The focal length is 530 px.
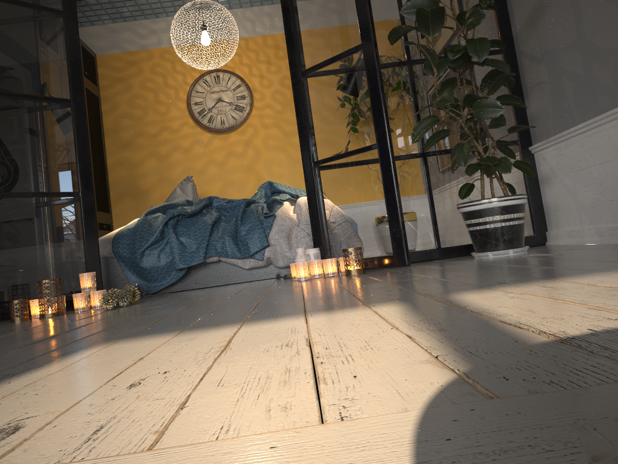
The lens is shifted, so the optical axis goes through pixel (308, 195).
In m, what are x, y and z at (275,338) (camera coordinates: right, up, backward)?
(-0.06, -0.28, -1.03)

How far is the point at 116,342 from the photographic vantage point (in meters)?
1.29

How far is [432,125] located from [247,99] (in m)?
3.54

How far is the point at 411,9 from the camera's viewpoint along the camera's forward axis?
261 cm

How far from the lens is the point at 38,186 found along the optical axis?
2.95 metres

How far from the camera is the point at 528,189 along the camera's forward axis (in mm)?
3219

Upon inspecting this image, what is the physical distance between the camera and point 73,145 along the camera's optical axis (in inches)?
123

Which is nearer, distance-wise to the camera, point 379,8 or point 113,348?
point 113,348

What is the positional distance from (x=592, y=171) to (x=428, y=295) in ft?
5.58

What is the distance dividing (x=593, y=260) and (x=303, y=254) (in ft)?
5.46

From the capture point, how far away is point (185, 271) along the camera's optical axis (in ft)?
11.5

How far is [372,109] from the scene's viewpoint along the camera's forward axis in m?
2.85

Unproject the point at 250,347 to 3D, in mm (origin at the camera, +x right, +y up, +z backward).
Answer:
(-105, -273, -960)

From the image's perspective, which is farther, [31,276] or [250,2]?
[250,2]

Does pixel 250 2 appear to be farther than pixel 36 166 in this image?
Yes

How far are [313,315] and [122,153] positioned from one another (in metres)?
5.06

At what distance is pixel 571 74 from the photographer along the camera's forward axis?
272cm

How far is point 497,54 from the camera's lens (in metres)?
3.31

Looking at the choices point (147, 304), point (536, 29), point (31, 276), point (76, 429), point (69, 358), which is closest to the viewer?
point (76, 429)

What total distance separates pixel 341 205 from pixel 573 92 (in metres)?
1.34

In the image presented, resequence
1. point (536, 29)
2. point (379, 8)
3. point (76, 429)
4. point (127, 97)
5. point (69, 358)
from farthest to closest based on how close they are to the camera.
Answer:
1. point (127, 97)
2. point (379, 8)
3. point (536, 29)
4. point (69, 358)
5. point (76, 429)

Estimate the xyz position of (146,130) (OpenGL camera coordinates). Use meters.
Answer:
(-1.79, 0.72, -5.90)

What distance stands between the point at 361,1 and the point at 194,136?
3413 mm
